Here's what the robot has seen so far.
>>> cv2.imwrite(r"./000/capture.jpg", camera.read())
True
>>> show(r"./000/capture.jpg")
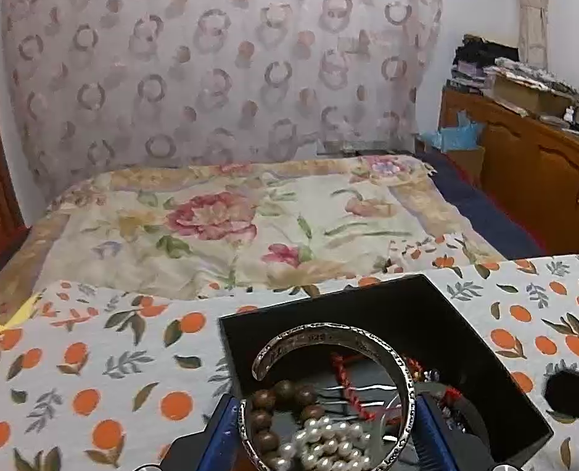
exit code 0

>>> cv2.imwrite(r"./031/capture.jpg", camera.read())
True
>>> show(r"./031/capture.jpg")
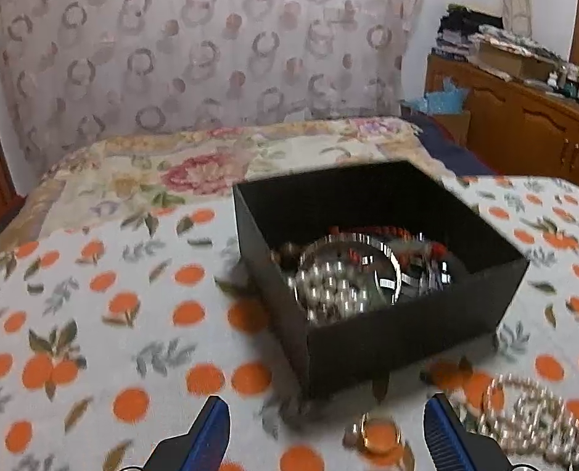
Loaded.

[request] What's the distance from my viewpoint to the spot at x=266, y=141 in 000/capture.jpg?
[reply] 2.02 m
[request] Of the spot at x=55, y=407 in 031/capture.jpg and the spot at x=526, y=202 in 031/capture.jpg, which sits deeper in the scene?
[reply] The spot at x=526, y=202 in 031/capture.jpg
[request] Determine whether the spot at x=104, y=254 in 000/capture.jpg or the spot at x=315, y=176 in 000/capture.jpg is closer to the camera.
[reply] The spot at x=104, y=254 in 000/capture.jpg
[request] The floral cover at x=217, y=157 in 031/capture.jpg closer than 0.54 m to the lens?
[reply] No
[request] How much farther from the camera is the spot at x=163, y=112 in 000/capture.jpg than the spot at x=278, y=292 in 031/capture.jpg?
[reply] 1.65 m
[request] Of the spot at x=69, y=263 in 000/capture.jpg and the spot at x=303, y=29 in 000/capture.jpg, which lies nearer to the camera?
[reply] The spot at x=69, y=263 in 000/capture.jpg
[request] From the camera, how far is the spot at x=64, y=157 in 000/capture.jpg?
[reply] 1.78 m
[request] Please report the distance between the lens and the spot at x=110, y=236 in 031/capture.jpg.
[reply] 0.30 m
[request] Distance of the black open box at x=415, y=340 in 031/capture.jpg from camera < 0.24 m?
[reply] Yes
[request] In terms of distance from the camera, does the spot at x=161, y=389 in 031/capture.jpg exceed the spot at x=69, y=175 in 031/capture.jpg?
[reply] No
